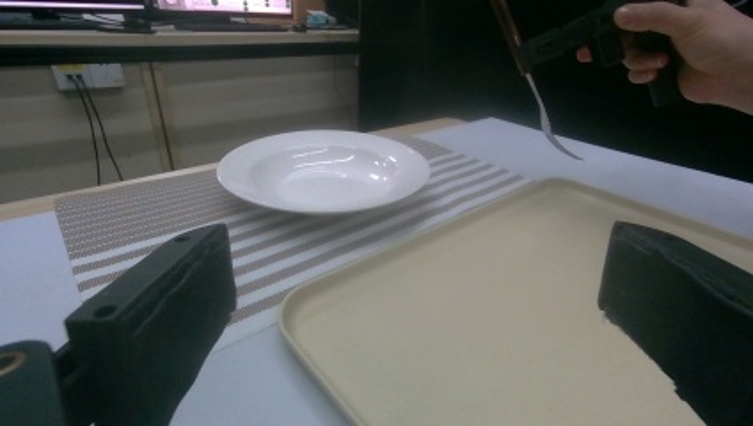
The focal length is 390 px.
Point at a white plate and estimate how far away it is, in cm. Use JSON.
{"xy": [311, 171], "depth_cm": 44.5}
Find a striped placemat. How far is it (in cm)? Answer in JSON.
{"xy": [288, 245], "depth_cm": 32.5}
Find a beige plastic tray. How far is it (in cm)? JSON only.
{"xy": [453, 332], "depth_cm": 24.2}
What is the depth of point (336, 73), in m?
1.802
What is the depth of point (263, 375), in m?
0.211
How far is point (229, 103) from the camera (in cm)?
151.7
